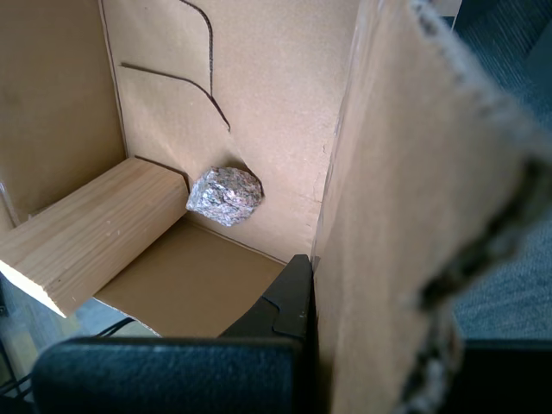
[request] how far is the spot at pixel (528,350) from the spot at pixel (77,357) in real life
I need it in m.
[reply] 0.05 metres
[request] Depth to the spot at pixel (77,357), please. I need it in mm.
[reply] 31 millimetres
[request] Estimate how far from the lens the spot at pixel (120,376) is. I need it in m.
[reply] 0.03 metres
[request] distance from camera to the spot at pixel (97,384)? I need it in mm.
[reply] 33 millimetres
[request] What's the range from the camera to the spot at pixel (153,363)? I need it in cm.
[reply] 3 centimetres
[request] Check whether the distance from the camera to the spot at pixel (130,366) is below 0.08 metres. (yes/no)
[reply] yes
